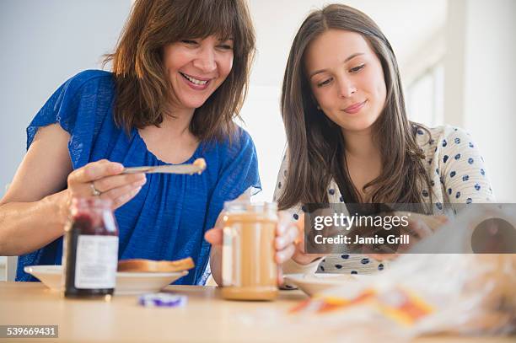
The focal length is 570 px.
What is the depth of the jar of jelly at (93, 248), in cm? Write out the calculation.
Edges: (90, 198), (90, 298)
Actual size ≈ 14.1 cm
Apparent size = 298 - 198 = 100 px
Distance = focal length · actual size / apparent size = 570 · 14.1 / 100 = 80.4 cm
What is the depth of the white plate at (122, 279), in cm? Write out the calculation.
Edges: (24, 269), (182, 277)
Actual size ≈ 25.5 cm
Apparent size = √((182 - 24)² + (277 - 269)²) = 158 px
Distance = focal length · actual size / apparent size = 570 · 25.5 / 158 = 92.0 cm
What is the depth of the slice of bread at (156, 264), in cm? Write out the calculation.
Edges: (117, 266), (194, 264)
Actual size ≈ 13.1 cm
Apparent size = √((194 - 117)² + (266 - 264)²) = 77 px
Distance = focal length · actual size / apparent size = 570 · 13.1 / 77 = 97.0 cm
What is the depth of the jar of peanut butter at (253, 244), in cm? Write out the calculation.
Edges: (248, 201), (248, 300)
Actual size ≈ 14.8 cm
Apparent size = 300 - 201 = 99 px
Distance = focal length · actual size / apparent size = 570 · 14.8 / 99 = 85.2 cm
